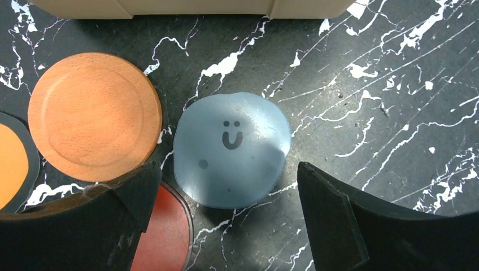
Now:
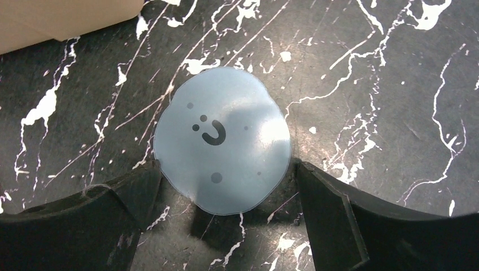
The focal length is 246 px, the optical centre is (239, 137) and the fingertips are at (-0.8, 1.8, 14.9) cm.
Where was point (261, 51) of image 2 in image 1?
[411, 75]
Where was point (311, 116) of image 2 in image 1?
[434, 138]
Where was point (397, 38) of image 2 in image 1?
out of view
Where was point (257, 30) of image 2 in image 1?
[413, 58]
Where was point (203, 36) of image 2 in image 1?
[370, 50]
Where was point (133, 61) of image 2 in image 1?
[309, 51]
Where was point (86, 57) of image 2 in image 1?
[272, 36]
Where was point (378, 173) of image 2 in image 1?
[472, 199]
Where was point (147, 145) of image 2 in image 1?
[300, 123]
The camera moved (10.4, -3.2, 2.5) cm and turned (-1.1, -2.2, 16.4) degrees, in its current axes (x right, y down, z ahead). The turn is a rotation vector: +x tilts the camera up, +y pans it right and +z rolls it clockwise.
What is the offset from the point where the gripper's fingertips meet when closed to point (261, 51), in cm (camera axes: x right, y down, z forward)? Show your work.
Match in image 1: (411, 75)
Lens distortion: small
With the camera's turn undone = (411, 75) rotated by (1.1, 2.2, -16.4) degrees = (400, 19)
Shift in x = 400 - 261 = 139 px
Pixels from centre = 400 - 239 = 161 px
Depth = (focal length · move right - pixels from centre · move ahead) / shift = (246 · 10.4 - 161 · 2.5) / 139 = (2558.4 - 402.5) / 139 = 2155.9 / 139 = 15.5 cm
Right of the camera = (x - centre x) · depth / focal length = (261 - 239) · 15.5 / 246 = 1.4 cm
Down from the camera = (y - centre y) · depth / focal length = (51 - 137) · 15.5 / 246 = -5.4 cm
From the fingertips = (right, down, depth) - fingertips = (1.4, -5.4, 15.5) - (-0.8, 1.8, 14.9) = (2.2, -7.2, 0.6) cm
Would the fingertips close on that exact spot? no
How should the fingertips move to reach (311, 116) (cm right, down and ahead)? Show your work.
Match in image 1: (434, 138)
Lens distortion: small
With the camera's turn undone = (434, 138) rotated by (1.1, 2.2, -16.4) degrees = (442, 75)
Shift in x = 442 - 311 = 131 px
Pixels from centre = 442 - 239 = 203 px
Depth = (focal length · move right - pixels from centre · move ahead) / shift = (246 · 10.4 - 203 · 2.5) / 131 = (2558.4 - 507.5) / 131 = 2050.9 / 131 = 15.7 cm
Right of the camera = (x - centre x) · depth / focal length = (311 - 239) · 15.7 / 246 = 4.6 cm
Down from the camera = (y - centre y) · depth / focal length = (116 - 137) · 15.7 / 246 = -1.3 cm
From the fingertips = (right, down, depth) - fingertips = (4.6, -1.3, 15.7) - (-0.8, 1.8, 14.9) = (5.4, -3.1, 0.8) cm
Would the fingertips close on that exact spot? no
